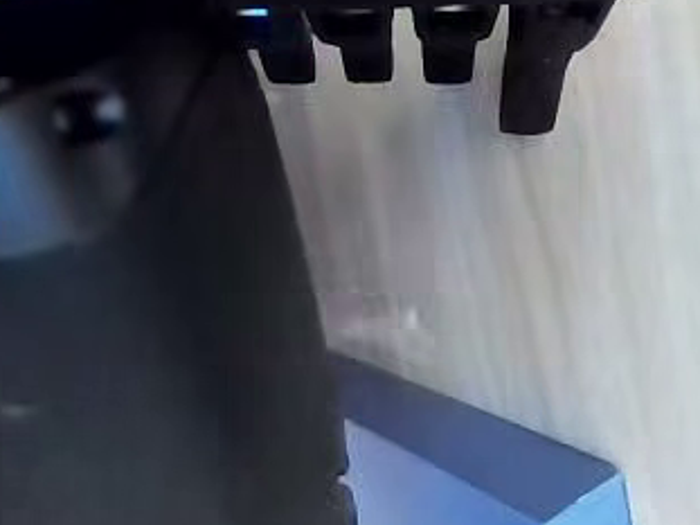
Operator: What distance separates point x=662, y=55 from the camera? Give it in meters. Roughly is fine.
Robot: 0.16
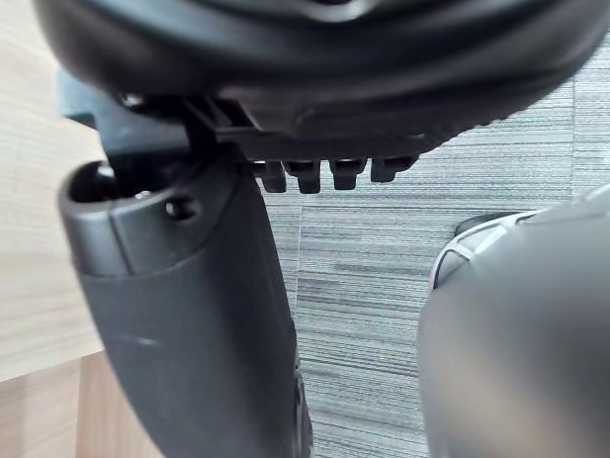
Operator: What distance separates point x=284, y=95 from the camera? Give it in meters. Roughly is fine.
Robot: 0.05
